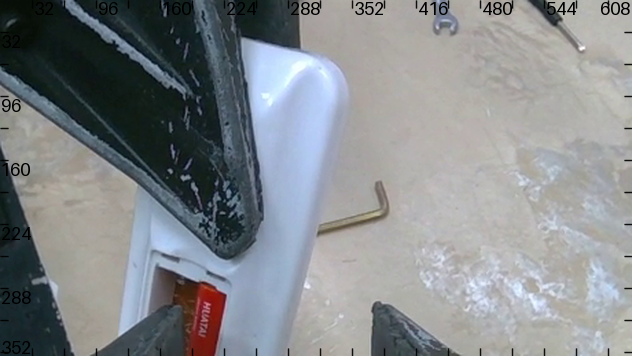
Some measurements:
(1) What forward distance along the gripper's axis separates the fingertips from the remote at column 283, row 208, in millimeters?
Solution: Close to 12 mm.
